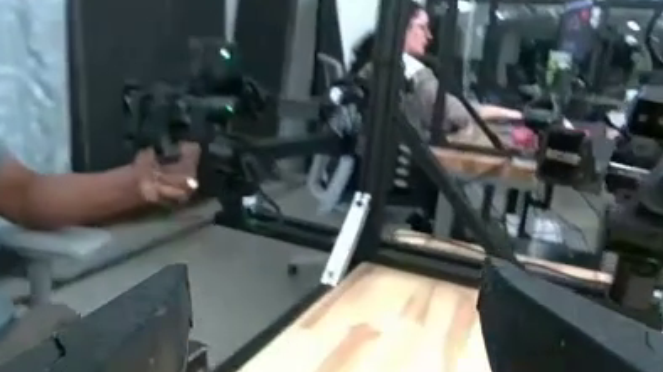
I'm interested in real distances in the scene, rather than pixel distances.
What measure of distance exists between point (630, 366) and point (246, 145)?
2.857ft

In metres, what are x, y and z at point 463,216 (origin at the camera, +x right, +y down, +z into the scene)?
(0.182, 0.043, 0.776)

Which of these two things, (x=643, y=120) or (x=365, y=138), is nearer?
(x=643, y=120)

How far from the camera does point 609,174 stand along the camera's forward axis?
0.577 meters

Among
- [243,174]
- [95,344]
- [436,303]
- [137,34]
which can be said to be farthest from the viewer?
[137,34]

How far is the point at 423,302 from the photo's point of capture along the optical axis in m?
0.725

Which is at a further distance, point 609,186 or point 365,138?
point 365,138

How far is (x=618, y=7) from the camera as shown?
4294 millimetres

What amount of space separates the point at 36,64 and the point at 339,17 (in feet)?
7.489

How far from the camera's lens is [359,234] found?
0.796m

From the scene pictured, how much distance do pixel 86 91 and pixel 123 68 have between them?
0.293 meters

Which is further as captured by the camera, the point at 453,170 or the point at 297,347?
the point at 453,170

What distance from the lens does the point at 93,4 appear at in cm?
283.8

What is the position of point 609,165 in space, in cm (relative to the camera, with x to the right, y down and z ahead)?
(28.2, -2.0, 57.7)

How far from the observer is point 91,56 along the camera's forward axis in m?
2.882

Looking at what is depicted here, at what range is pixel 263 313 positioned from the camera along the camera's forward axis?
650 mm

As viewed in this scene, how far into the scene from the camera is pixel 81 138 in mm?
2909

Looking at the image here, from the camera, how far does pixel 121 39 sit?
3.044m

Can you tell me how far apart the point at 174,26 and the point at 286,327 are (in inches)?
122.77

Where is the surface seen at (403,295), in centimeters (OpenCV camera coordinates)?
(9.4, 14.6, 73.7)

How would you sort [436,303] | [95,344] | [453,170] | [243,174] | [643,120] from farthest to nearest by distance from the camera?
[453,170]
[243,174]
[436,303]
[643,120]
[95,344]

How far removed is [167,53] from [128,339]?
3537mm
